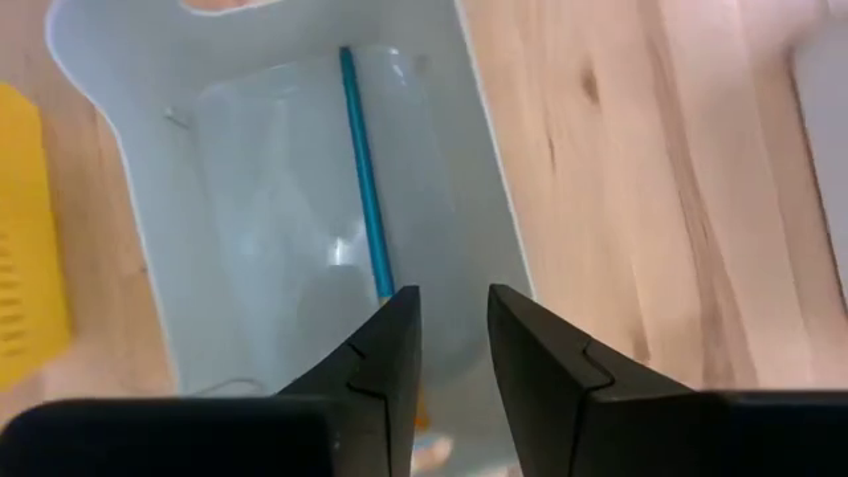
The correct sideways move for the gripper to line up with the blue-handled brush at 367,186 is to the left.
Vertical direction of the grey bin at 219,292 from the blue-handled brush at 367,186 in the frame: down
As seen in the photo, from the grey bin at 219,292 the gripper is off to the right.
